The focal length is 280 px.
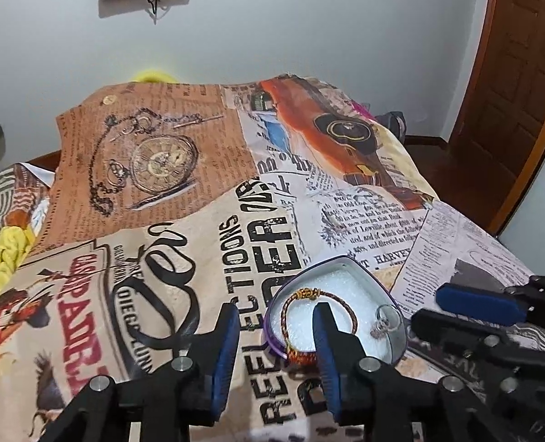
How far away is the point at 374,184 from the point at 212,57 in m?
1.072

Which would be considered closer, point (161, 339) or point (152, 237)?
point (161, 339)

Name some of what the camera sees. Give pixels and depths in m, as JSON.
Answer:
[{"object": "tin", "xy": [344, 286], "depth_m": 0.207}]

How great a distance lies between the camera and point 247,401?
0.494 feet

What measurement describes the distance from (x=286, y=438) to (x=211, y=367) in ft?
0.349

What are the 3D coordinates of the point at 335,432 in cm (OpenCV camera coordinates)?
(4.0, 13.3, 13.7)

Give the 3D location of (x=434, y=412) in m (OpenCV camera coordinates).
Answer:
(0.045, 0.052, 0.054)

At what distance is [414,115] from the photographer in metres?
1.754

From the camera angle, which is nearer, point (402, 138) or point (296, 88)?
point (296, 88)

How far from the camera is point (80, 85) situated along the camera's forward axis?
996mm

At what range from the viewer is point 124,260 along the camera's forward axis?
0.301 meters

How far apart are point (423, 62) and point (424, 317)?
196.0cm

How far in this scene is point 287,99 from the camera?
0.691 metres

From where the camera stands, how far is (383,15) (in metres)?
1.176

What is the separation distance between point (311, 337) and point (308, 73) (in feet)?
4.900

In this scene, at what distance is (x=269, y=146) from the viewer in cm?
51.1

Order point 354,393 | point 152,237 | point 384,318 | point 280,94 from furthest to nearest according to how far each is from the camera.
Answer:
point 280,94 > point 152,237 > point 384,318 > point 354,393

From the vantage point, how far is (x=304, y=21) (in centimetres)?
114.4
